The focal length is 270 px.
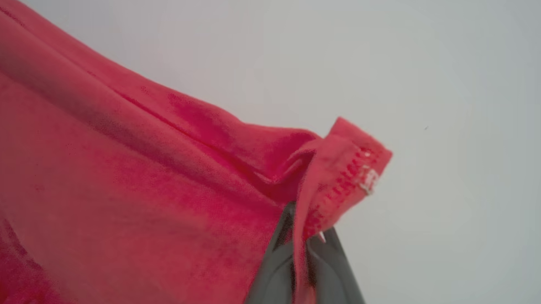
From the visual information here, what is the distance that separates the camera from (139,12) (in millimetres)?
338

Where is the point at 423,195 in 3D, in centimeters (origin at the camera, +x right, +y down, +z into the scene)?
(16.2, 4.7, 27.3)

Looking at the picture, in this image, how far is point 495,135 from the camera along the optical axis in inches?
12.68

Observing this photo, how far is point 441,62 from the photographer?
0.320 m

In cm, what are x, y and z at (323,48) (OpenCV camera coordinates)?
(6.5, -12.7, 33.3)

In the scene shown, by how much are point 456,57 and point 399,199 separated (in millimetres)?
201

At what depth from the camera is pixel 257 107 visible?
312 mm

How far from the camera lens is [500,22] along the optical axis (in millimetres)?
309

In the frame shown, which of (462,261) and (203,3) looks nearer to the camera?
(462,261)

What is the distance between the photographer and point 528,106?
12.85 inches

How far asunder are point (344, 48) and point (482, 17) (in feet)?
0.575

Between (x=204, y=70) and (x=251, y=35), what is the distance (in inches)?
2.83

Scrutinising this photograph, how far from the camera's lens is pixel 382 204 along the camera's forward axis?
0.910ft

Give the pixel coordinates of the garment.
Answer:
(127, 205)

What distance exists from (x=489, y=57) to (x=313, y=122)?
9.89 inches

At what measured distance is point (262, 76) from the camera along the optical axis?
33.1 cm
